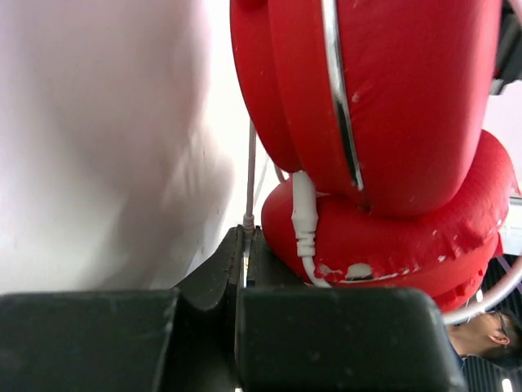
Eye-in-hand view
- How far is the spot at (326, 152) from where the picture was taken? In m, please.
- 0.079 m or so.
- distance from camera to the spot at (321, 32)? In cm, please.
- It's roughly 6.4 cm from the lens.
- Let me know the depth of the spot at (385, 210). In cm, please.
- Around 8.6 cm.
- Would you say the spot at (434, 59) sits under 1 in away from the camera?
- no
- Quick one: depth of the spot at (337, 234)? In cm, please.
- Looks like 9.0 cm.
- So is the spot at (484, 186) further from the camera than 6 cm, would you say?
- yes
